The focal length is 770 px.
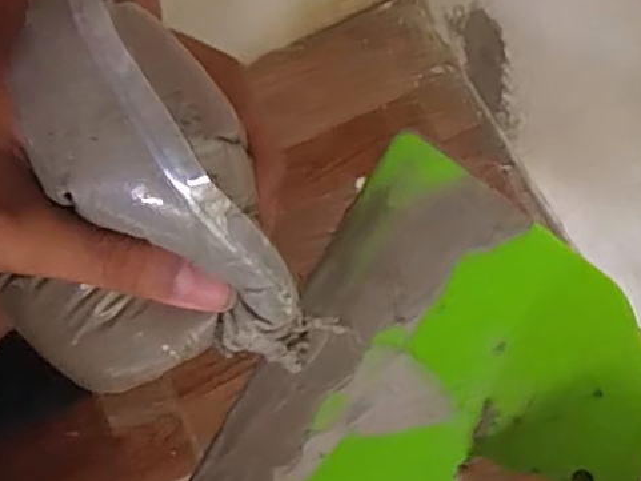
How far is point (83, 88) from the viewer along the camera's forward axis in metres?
0.171

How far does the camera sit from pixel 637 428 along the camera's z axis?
0.204 metres

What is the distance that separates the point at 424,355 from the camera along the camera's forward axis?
8.63 inches

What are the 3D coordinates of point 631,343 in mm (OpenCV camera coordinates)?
(84, 28, 209)

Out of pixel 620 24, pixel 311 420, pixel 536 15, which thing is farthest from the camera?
pixel 536 15

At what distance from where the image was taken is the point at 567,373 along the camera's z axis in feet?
0.693

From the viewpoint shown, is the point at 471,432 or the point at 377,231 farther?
the point at 377,231

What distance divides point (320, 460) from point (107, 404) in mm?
448

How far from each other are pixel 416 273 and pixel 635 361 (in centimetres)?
6.4

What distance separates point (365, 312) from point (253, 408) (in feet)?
0.146

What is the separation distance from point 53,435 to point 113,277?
1.550ft

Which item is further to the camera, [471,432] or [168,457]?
[168,457]

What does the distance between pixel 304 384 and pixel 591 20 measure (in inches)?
15.59

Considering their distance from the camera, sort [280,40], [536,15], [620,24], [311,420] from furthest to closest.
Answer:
[280,40]
[536,15]
[620,24]
[311,420]

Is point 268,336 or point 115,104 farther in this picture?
point 268,336

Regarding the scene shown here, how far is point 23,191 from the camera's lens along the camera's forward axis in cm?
19.1

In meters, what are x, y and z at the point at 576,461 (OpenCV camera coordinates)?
(0.069, 0.060, 0.206)

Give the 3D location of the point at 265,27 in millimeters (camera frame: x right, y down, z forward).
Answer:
(-49, -190, 705)

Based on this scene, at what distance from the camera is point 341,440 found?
0.722 ft

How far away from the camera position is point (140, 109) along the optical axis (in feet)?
0.557

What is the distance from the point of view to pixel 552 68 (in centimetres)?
59.6

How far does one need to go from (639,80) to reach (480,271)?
0.332 m

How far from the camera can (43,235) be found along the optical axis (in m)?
0.189
